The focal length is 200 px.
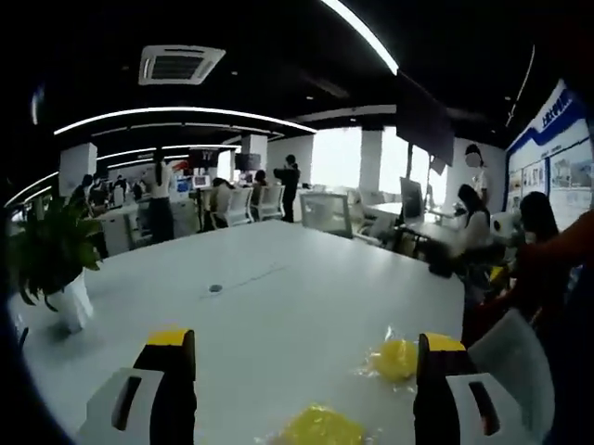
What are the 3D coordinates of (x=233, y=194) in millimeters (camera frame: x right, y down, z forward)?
(-916, -552, 2297)

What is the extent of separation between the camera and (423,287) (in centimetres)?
52.1

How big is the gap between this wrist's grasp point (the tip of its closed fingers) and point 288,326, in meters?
0.286

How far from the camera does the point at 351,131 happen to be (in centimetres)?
366.1

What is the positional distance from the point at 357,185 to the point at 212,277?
382.3 cm

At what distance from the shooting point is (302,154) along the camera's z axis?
4.515m

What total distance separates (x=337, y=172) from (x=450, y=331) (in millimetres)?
4149

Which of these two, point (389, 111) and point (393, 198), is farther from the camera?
point (393, 198)

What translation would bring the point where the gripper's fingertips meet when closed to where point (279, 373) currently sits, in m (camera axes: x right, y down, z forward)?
(-0.041, 0.170, 0.140)

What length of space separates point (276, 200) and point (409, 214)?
83.06 inches

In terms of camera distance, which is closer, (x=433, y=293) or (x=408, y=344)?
(x=408, y=344)

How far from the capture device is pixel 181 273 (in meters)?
0.518

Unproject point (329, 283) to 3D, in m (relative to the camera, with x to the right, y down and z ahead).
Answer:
(0.064, 0.129, 0.550)

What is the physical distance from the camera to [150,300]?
371mm

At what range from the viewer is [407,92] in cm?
57.2

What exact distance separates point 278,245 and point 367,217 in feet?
5.631

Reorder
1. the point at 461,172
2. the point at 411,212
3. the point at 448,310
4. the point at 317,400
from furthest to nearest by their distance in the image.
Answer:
the point at 461,172, the point at 411,212, the point at 448,310, the point at 317,400

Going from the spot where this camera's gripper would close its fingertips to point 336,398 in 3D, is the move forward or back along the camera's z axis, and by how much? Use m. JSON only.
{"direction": "forward", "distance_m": 0.097}

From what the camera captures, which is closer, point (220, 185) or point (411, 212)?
point (411, 212)

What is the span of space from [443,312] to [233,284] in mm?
577

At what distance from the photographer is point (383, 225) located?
196.6 cm

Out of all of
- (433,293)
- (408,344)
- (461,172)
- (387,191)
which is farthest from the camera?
(387,191)

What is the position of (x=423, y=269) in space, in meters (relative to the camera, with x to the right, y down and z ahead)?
(0.442, 0.117, 0.642)

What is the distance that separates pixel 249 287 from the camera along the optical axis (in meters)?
0.499

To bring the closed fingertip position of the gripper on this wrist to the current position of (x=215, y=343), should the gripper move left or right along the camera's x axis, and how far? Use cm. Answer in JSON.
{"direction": "left", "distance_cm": 17.0}

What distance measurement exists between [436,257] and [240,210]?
2.269 metres

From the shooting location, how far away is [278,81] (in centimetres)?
226.8
